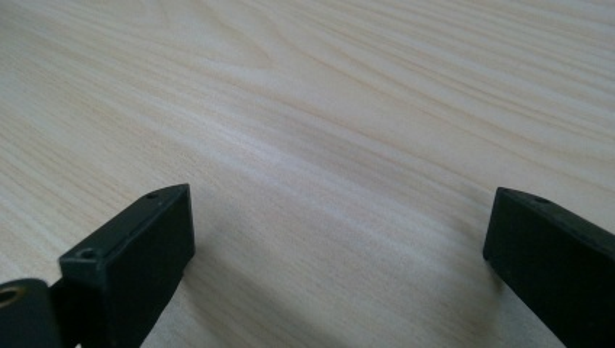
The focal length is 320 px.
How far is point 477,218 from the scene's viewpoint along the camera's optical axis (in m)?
0.105

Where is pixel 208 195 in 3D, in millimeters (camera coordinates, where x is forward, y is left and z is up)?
(109, 34, -7)

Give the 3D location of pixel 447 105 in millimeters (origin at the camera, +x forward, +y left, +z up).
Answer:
(127, -57, 28)

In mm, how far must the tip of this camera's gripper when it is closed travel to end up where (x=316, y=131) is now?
25

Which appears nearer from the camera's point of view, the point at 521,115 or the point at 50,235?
the point at 50,235

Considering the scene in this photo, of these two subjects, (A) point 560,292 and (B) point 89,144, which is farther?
(B) point 89,144

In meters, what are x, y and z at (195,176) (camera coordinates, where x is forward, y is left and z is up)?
(0.112, 0.040, -0.001)

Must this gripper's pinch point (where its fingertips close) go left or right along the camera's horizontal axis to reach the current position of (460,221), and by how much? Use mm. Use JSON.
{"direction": "right", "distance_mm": 42}

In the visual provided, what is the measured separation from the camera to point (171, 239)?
6.9 cm

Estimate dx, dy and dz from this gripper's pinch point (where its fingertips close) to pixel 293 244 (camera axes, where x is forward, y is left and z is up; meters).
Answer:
(-0.011, 0.013, -0.016)

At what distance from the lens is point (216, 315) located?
0.091 m

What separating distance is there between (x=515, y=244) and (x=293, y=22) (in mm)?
129

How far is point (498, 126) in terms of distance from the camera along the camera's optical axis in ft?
0.399

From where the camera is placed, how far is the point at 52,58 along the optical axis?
138 millimetres

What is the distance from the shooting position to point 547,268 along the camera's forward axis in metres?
0.067

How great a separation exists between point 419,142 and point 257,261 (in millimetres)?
73

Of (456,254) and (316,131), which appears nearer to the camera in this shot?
(456,254)

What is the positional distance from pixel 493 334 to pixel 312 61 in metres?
0.118

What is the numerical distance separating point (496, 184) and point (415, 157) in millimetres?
29

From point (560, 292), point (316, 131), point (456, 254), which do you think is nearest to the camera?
point (560, 292)

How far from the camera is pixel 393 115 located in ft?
0.408

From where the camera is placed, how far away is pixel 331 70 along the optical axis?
135 mm

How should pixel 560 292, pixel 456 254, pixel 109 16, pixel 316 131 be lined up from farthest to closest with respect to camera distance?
pixel 109 16 > pixel 316 131 > pixel 456 254 > pixel 560 292

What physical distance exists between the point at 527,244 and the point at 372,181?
0.050 metres

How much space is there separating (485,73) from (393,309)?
106 mm

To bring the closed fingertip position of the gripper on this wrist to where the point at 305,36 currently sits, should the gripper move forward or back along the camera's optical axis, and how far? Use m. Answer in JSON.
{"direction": "forward", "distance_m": 0.032}

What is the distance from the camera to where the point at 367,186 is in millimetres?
110
